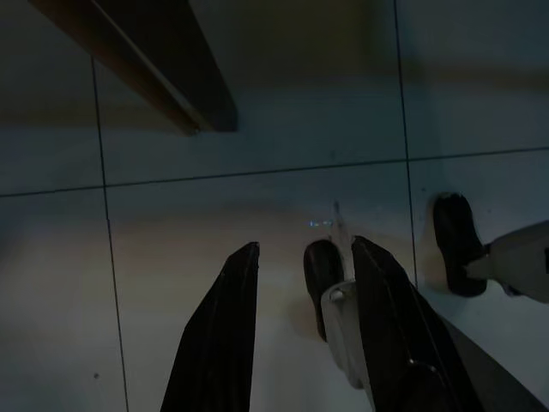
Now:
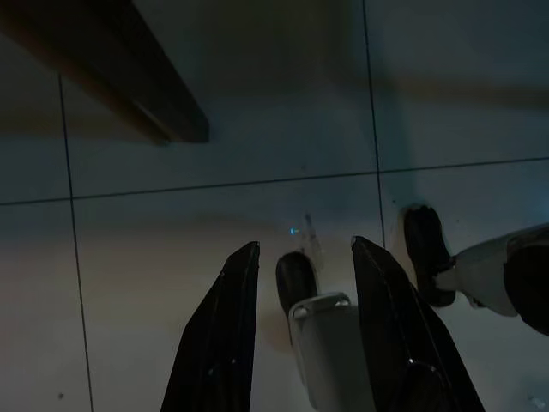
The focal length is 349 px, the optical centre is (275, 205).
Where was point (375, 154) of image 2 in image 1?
[404, 142]
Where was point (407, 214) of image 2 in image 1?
[437, 202]
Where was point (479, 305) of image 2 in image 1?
[515, 294]
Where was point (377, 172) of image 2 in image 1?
[406, 160]
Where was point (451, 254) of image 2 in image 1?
[483, 243]
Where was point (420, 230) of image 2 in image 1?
[450, 219]
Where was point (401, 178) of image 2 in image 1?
[430, 165]
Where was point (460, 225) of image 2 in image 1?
[491, 214]
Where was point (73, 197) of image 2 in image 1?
[106, 185]
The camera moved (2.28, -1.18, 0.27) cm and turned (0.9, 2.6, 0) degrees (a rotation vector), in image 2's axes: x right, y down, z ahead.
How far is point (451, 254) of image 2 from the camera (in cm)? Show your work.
In image 1: (483, 243)
Lens distortion: small
Corrected for the turn = (483, 243) rotated by (-0.9, -2.6, 0) degrees = (462, 248)
Parallax in x = 462 - 451 = 11 px
Pixels from centre = 462 - 275 = 187 px
Depth = (focal length · move right - pixels from centre · move ahead) / parallax = (349 · 2.28 - 187 · 0.27) / 11 = (795.72 - 50.49) / 11 = 745.23 / 11 = 67.7 cm
